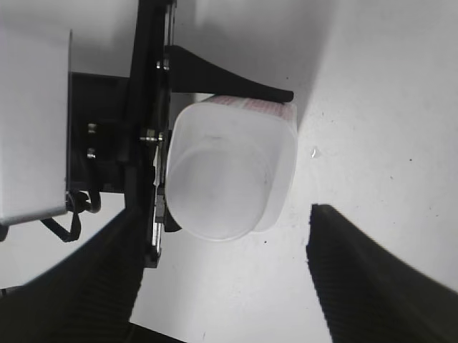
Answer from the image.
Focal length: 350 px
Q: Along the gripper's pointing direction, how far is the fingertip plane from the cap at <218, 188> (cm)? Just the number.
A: 1.3
